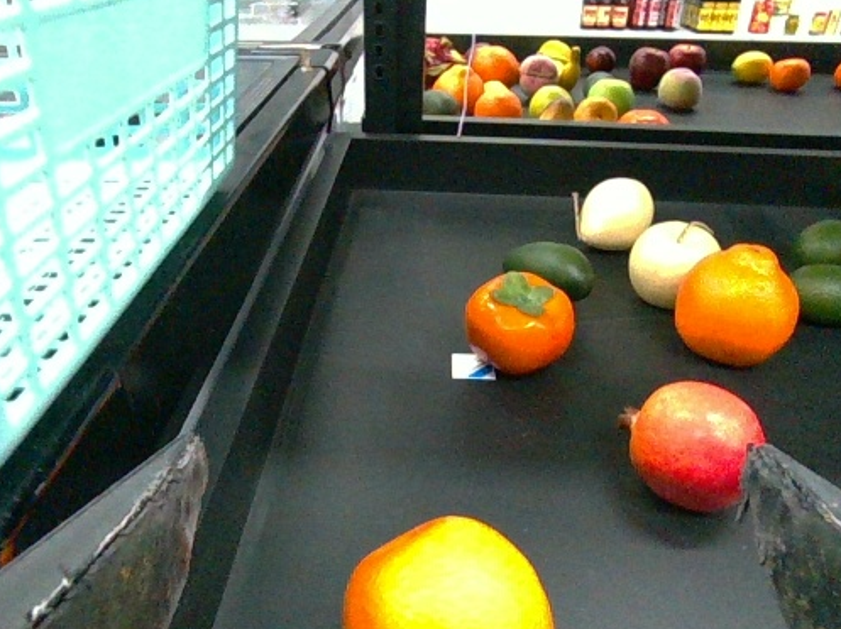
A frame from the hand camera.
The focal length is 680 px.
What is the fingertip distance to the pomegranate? It's 14 inches.
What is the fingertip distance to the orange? It's 8 inches.
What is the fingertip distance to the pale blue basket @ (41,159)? It's 8 inches.
